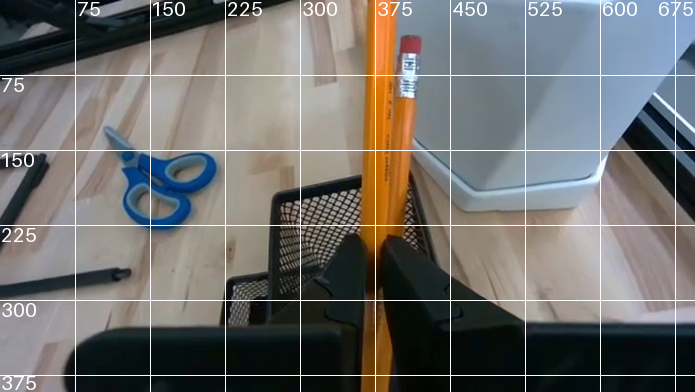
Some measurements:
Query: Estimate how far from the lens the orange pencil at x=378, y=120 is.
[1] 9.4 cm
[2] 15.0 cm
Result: [1] 9.4 cm
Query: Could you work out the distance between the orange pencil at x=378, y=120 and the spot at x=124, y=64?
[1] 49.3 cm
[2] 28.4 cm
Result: [1] 49.3 cm
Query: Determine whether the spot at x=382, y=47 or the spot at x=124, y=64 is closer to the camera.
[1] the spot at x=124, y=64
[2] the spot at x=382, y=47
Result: [2] the spot at x=382, y=47
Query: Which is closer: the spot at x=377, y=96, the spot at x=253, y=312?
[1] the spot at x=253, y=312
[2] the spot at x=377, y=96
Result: [2] the spot at x=377, y=96
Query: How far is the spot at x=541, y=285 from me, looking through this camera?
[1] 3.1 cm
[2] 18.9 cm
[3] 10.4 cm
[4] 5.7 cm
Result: [2] 18.9 cm
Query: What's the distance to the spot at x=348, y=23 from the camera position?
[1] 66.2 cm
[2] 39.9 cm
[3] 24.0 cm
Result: [2] 39.9 cm
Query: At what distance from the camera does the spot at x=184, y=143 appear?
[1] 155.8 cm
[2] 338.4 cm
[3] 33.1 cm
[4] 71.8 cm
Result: [3] 33.1 cm
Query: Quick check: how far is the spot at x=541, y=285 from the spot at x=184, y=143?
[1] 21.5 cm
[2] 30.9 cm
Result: [2] 30.9 cm
